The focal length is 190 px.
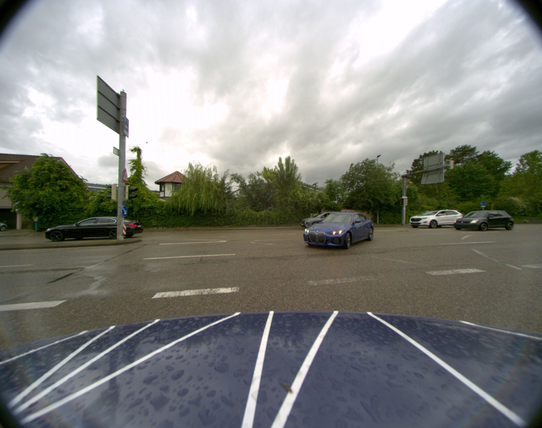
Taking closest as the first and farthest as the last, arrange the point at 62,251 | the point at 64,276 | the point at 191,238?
the point at 64,276 → the point at 62,251 → the point at 191,238

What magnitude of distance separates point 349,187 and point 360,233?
1741 centimetres

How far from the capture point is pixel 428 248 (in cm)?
781

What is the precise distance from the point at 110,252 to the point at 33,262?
209 cm

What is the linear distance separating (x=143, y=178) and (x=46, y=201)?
8379 mm

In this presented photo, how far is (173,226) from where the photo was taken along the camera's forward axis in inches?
856

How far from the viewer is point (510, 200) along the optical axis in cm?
2707

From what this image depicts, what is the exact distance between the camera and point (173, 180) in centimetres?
2612

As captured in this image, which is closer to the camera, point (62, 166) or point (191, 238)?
point (191, 238)

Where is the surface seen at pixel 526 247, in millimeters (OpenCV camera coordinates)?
(10342, 1258, 7743)

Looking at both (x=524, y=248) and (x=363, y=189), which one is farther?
(x=363, y=189)

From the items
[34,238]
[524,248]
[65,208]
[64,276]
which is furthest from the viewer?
[65,208]

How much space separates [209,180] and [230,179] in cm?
306

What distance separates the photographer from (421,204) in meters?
29.2

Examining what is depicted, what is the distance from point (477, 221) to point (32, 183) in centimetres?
3799

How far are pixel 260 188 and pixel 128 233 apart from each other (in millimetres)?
17630

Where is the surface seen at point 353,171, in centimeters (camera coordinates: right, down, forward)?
(1064, -581, 2484)

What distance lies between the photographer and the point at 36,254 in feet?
26.4

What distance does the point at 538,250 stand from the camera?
279 inches

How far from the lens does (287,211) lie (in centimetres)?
2161

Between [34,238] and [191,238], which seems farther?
[34,238]

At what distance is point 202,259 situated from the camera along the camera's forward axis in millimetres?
6778

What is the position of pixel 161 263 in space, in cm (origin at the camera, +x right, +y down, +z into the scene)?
(-360, 154, 618)
